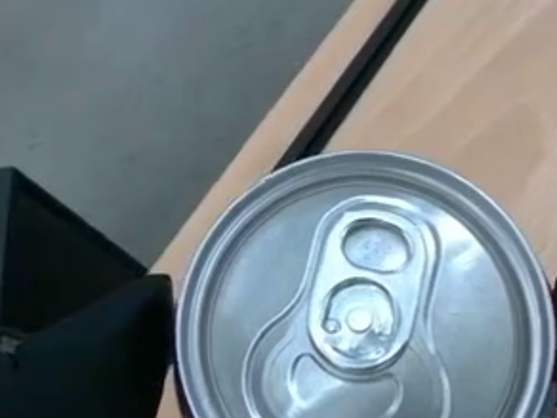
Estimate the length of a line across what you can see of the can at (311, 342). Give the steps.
Physical size ≈ 5.2 cm
Edges: (175, 345), (555, 338)
Size in pixels = √((555 − 175)² + (345 − 338)²) = 380 px
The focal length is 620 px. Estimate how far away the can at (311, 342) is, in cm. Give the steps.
Depth = focal length × physical size / size in pixels = 620 × 5.2 / 380 = 8.5 cm
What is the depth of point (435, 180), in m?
0.092
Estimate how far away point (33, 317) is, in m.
0.613
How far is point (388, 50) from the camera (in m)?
0.261
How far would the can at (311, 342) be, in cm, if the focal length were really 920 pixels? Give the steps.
Depth = focal length × physical size / size in pixels = 920 × 5.2 / 380 = 12.6 cm
